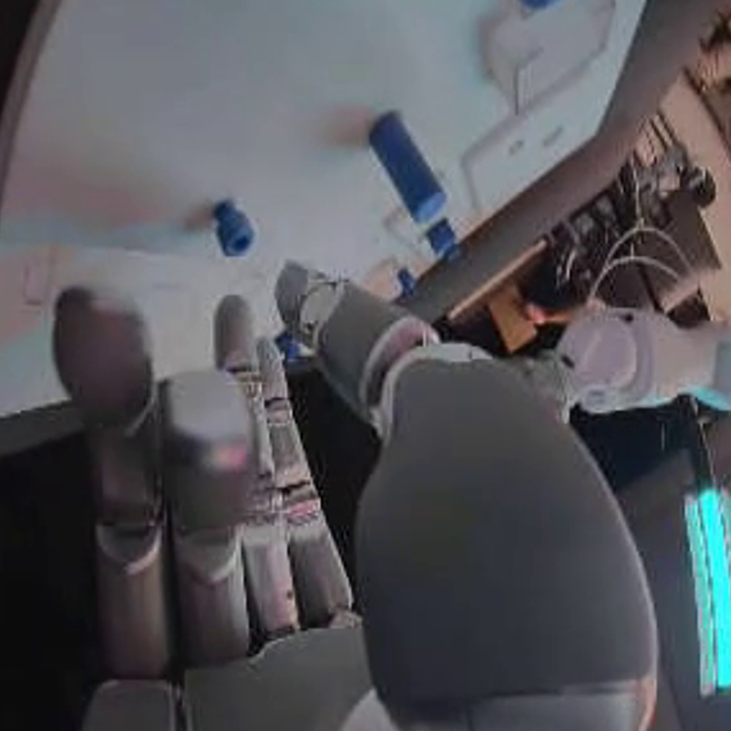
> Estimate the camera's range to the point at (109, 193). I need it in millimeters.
92 mm.
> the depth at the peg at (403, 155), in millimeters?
136 mm.
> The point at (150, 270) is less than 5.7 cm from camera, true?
No.
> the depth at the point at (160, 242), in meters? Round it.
0.13 m.
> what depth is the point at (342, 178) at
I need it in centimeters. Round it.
17 cm.
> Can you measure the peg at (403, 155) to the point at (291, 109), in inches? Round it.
2 in.
